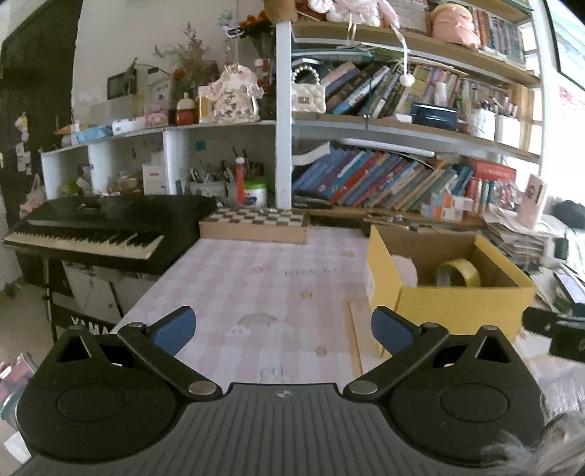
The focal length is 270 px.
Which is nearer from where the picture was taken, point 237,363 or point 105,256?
point 237,363

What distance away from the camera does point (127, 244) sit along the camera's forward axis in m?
0.646

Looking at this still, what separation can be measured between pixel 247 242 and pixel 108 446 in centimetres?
66.4

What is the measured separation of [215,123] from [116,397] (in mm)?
798

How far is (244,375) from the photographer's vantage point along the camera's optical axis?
1.035 ft

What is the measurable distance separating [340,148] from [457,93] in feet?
1.526

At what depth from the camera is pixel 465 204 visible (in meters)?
0.766

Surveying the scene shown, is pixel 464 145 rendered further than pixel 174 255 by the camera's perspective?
Yes

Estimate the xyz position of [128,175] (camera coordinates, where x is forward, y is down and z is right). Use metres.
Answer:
(1.025, -0.294, -0.668)

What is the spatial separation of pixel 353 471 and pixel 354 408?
0.70 inches

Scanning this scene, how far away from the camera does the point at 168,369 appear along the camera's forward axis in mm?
65

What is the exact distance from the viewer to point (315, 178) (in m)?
0.858

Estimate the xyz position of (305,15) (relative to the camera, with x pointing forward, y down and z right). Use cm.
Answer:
(59.1, -66.7, 6.9)

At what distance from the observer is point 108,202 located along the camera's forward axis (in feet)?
2.837

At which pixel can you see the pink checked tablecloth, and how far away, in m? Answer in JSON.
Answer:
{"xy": [263, 286], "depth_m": 0.513}

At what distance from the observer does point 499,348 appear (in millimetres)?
65

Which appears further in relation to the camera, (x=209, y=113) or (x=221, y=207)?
(x=221, y=207)

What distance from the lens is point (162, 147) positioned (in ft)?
3.546
